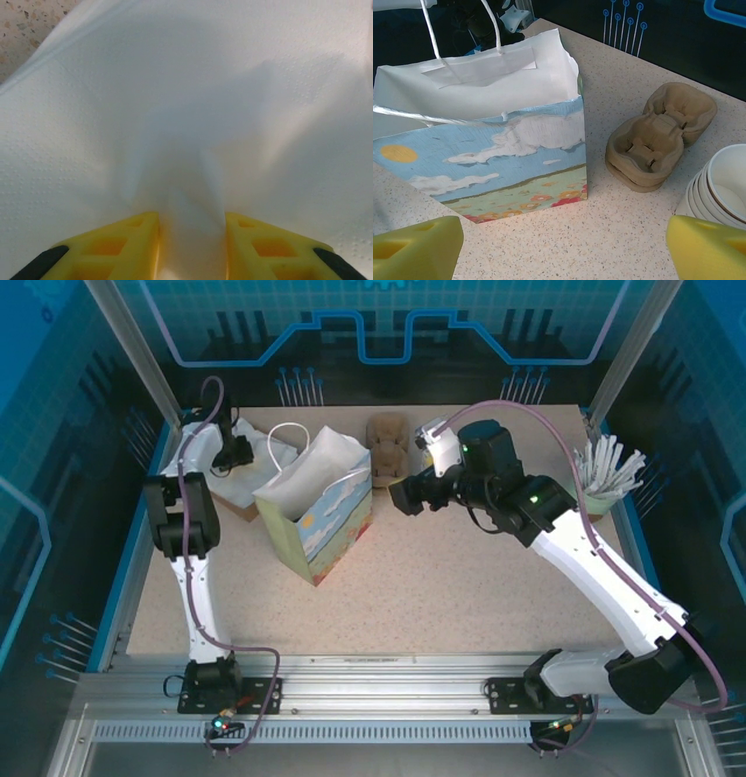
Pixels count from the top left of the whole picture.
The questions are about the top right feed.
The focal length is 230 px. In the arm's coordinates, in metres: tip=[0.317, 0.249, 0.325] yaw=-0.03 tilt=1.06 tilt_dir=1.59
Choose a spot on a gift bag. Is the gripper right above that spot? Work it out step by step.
Gift bag: at (489, 157)
Where the gripper would land: (584, 278)
Error right in the picture ≈ -0.087 m
Error up in the picture ≈ 0.099 m
Picture right, in the arm's axes = (cos(yaw), sin(yaw)) = (cos(-0.03), sin(-0.03)) = (1.000, -0.030)
Picture up, in the arm's axes = (-sin(yaw), cos(yaw)) = (0.030, 1.000)
Move = error right · picture right + error up · picture up = -0.087 · (1.000, -0.030) + 0.099 · (0.030, 1.000) = (-0.084, 0.102) m
New position = tip + move = (0.317, 0.249) + (-0.084, 0.102) = (0.233, 0.351) m
Length of the move = √((-0.084)² + 0.102²) = 0.132 m
Lined up (within 0.02 m)? 0.132 ≥ 0.02, so no
